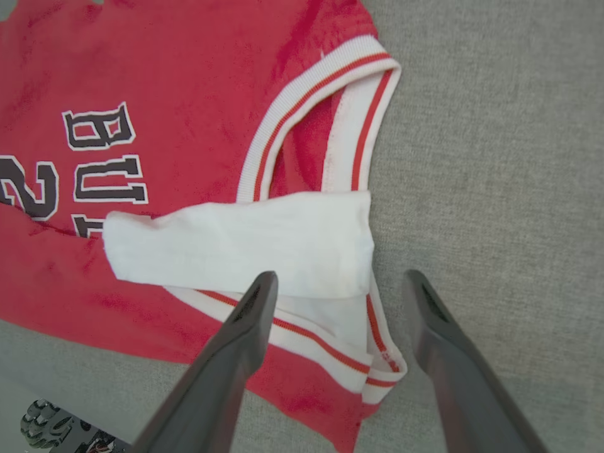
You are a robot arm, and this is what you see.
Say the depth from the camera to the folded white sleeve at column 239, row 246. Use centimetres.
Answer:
Its depth is about 15.1 cm.
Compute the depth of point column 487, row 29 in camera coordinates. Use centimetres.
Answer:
13.6 cm or so.
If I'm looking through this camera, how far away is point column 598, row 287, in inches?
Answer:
Estimated at 4.4 in.
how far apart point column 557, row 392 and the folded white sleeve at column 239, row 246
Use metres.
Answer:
approx 0.154 m
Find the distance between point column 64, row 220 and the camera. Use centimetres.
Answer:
It's about 21.3 cm away.
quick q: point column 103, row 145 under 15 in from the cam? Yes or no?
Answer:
yes
